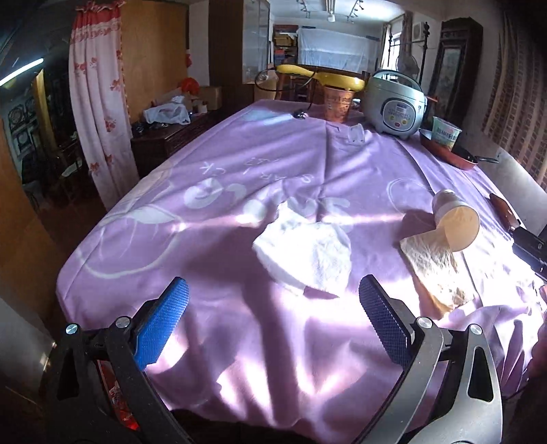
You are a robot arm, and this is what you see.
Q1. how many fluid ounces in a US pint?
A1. 16 fluid ounces

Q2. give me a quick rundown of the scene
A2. A gripper with blue pads is facing a long table covered in a shiny purple cloth, inside a home. A crumpled white napkin lies near the middle, with a stained napkin and a tipped cup to the right. More items sit at the far end, and there are curtains on both sides of the room.

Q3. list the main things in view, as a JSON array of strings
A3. ["purple tablecloth", "crumpled white napkin", "stained napkin", "tipped cup", "rice cooker", "bananas", "pan", "curtains", "gripper fingers"]

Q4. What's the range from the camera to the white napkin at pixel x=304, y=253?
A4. About 184 mm

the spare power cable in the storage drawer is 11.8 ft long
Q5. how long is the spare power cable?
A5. 11.8 ft

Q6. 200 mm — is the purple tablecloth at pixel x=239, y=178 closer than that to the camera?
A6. No

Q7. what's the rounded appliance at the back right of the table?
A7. It looks like a rice cooker with a pale lid and a control panel on the front.

